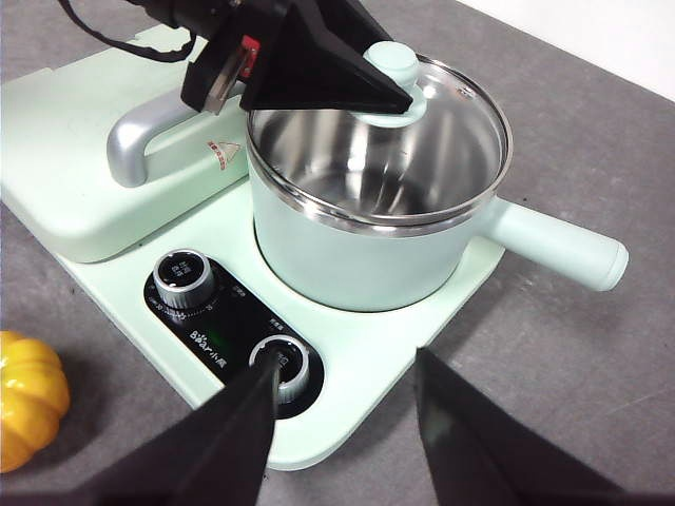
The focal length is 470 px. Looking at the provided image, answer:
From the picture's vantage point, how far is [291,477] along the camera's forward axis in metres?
0.29

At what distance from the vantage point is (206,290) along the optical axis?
0.29 metres

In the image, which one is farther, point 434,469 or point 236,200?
point 236,200

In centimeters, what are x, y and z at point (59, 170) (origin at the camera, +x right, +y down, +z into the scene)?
(-18.5, -5.3, 30.9)

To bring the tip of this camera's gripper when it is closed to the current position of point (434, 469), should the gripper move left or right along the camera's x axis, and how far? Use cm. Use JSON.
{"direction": "right", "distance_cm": 1.8}

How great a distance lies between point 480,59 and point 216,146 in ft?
1.38

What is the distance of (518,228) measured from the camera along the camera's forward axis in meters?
0.28

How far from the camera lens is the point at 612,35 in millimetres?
603

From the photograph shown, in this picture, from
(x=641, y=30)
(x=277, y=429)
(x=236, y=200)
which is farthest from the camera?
(x=641, y=30)

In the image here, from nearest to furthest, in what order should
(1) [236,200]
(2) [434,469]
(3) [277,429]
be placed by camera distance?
(2) [434,469] < (3) [277,429] < (1) [236,200]

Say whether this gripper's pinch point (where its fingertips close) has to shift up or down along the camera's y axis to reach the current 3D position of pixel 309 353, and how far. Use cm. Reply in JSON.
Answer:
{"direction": "down", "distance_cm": 3.1}

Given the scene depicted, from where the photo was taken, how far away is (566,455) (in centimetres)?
7.5

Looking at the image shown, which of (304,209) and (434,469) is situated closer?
(434,469)

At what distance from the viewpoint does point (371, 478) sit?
0.982ft

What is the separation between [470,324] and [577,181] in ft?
0.72

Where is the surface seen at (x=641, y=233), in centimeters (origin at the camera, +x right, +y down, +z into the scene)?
(28.0, -1.7, 45.3)

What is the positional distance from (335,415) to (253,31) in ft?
0.66

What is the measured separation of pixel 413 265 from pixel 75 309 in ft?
0.82

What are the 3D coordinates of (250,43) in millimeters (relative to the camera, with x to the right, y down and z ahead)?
(-44, -96, 222)

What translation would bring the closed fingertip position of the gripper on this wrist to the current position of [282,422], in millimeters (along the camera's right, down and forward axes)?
(-36, 63, 135)

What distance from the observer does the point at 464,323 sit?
14.73 inches

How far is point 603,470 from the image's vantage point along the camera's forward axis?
316mm

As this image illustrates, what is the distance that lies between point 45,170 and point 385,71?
22.6cm

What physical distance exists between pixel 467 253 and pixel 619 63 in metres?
0.45

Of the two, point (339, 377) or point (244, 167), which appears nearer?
point (339, 377)

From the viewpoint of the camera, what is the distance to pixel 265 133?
287mm

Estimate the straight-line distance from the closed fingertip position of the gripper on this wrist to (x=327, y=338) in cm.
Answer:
17.2
